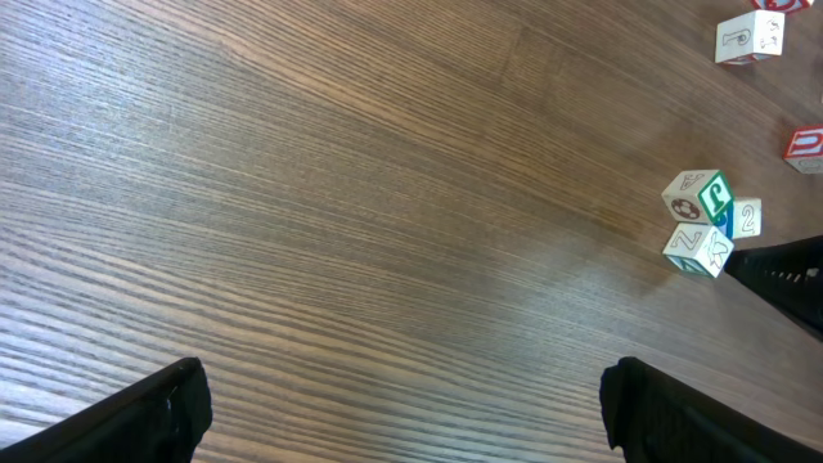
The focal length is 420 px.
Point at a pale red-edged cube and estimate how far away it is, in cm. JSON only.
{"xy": [804, 149], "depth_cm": 35.6}
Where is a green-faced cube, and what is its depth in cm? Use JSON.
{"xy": [698, 248], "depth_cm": 30.9}
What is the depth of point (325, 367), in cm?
26.1
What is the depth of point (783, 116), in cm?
36.1
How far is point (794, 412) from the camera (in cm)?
40.6
